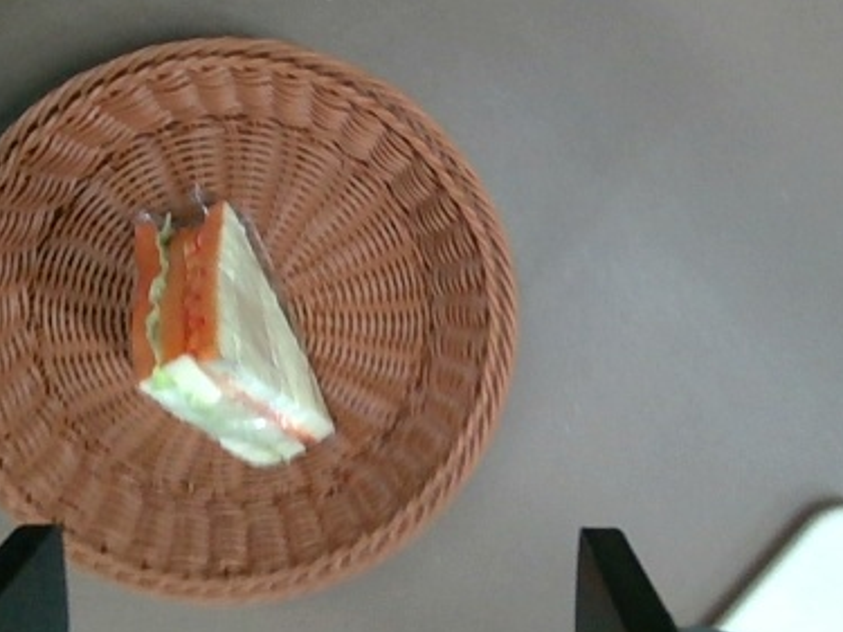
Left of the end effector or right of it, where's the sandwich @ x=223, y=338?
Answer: left
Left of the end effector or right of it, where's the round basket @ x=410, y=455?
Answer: right
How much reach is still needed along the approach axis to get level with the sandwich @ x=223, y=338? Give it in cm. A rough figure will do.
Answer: around 21 centimeters
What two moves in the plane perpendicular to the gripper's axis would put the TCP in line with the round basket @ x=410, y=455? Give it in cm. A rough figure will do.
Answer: 2 centimeters to the right and 11 centimeters down
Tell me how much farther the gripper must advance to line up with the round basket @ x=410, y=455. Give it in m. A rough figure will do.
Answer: around 0.31 meters
